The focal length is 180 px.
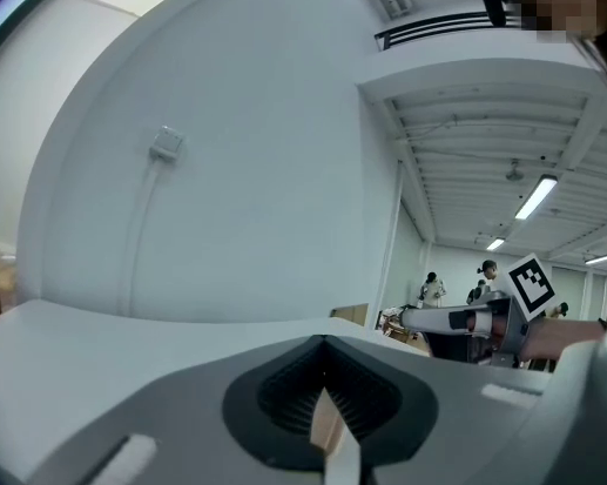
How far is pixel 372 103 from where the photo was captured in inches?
49.59

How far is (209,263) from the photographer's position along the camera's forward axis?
0.583m

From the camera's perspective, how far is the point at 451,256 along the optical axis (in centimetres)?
394.1

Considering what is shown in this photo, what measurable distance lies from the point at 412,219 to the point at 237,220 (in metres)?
3.689

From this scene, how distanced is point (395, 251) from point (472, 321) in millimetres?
2758

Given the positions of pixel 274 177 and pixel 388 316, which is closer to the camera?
pixel 274 177

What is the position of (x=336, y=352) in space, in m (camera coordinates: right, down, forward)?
(0.017, 0.062, 0.089)

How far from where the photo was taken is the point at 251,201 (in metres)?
0.673

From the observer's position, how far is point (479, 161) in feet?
4.910

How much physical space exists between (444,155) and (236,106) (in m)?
2.435

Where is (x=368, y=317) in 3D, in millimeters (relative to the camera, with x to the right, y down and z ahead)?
(650, 773, 1647)

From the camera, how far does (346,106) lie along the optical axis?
3.383 ft

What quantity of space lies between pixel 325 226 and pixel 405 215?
2569mm

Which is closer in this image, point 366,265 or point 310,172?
point 310,172

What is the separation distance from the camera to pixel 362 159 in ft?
4.029

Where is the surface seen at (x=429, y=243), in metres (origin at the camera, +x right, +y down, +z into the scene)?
(3.591, 0.017, 4.356)

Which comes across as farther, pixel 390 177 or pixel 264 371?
pixel 390 177

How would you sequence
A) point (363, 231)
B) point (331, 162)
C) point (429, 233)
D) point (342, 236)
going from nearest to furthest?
point (331, 162) < point (342, 236) < point (363, 231) < point (429, 233)

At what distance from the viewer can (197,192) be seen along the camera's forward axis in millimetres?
533

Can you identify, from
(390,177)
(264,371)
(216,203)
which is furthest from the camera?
(390,177)

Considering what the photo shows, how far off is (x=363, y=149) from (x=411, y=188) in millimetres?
1656

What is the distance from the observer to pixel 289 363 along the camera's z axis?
0.074 m

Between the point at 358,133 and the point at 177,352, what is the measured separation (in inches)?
59.78
